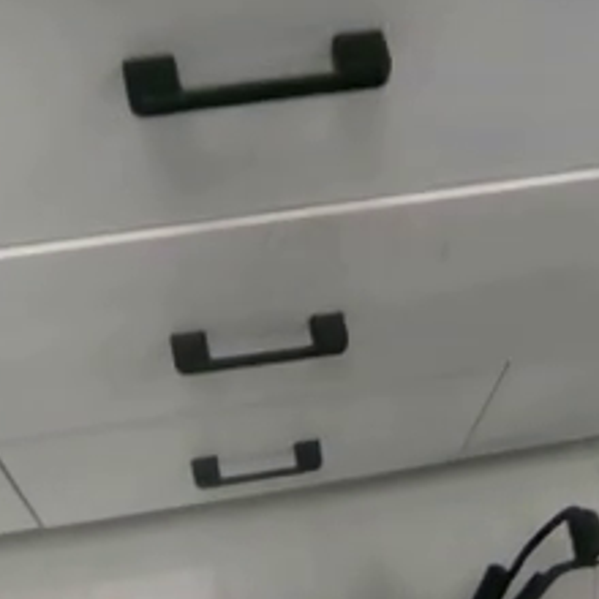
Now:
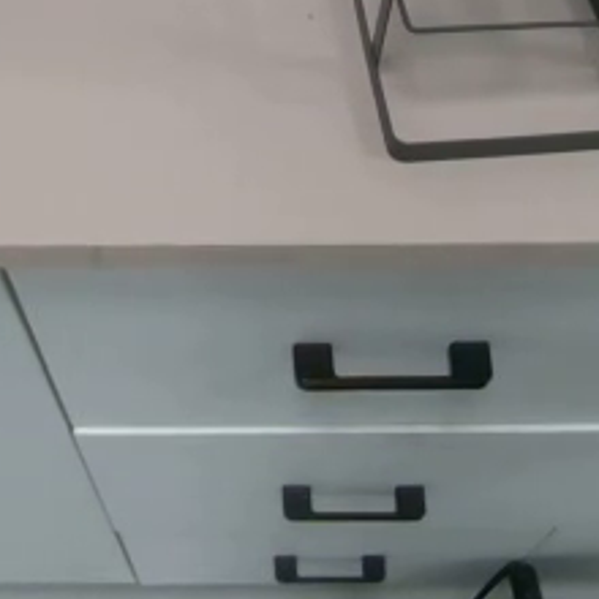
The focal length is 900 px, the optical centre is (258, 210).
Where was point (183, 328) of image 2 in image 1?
out of view
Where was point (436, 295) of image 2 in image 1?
out of view
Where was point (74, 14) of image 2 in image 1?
out of view
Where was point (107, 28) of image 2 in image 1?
out of view
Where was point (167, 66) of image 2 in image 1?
out of view
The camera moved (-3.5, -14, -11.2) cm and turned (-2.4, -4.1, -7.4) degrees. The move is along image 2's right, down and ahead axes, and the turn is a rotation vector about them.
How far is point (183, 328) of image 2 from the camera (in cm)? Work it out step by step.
Match in image 1: out of view, so can't triangulate
Depth: about 39.0 cm
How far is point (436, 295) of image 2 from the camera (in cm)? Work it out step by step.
Match in image 1: out of view, so can't triangulate
Depth: about 36.7 cm
